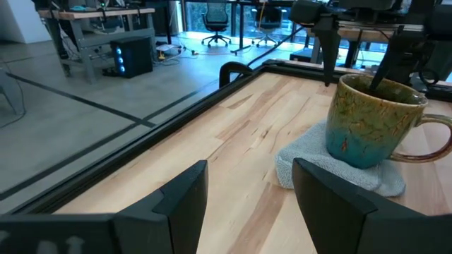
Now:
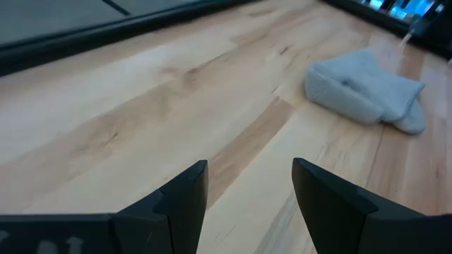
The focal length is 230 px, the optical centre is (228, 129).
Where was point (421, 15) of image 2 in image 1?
[377, 65]
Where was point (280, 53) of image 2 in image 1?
[262, 137]
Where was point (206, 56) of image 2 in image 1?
[198, 159]
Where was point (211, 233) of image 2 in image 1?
out of view
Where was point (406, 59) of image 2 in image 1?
hidden
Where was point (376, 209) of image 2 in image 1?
on the gripper
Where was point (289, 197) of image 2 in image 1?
out of view
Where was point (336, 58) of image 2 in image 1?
[312, 129]
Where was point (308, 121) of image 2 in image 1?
hidden
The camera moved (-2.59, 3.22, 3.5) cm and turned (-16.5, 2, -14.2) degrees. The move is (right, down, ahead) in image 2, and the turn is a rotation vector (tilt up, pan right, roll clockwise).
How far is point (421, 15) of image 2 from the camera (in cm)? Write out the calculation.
Match in image 1: (377, 65)
Lens distortion: small
Corrected for the turn = (377, 65) rotated by (16.5, -2, 14.2) degrees = (401, 32)
Shift in x = 401 - 421 = -20 px
Pixels from centre = 401 - 228 = 173 px
Depth = (focal length * move right - pixels from centre * move ahead) / shift = (230 * (-2.59) - 173 * 3.5) / (-20) = (-595.7 - 605.5) / (-20) = -1201.2 / (-20) = 60.1 cm
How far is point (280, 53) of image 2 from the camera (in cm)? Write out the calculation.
Match in image 1: (262, 137)
Lens distortion: small
Corrected for the turn = (262, 137) rotated by (16.5, -2, 14.2) degrees = (260, 78)
Shift in y = 78 - 53 = 25 px
Pixels from centre = 78 - 129 = -51 px
Depth = (focal length * move down - pixels from centre * move ahead) / shift = (230 * 3.22 - (-51) * 3.5) / 25 = (740.6 - (-178.5)) / 25 = 919.1 / 25 = 36.8 cm
